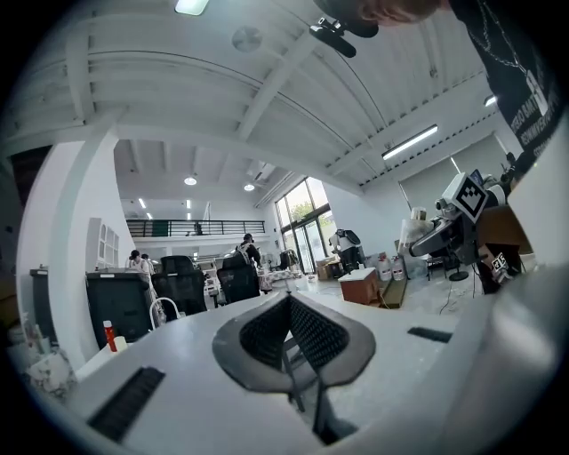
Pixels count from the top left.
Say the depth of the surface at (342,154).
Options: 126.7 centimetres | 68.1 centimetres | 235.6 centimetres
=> 235.6 centimetres
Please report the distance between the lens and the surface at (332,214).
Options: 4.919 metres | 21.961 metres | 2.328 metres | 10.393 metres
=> 4.919 metres
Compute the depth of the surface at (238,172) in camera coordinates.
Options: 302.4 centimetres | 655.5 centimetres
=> 655.5 centimetres
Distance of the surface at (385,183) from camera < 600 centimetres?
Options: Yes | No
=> Yes
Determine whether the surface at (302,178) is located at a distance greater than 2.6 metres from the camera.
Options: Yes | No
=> Yes
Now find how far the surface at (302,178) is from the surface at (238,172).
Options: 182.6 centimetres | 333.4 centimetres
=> 333.4 centimetres
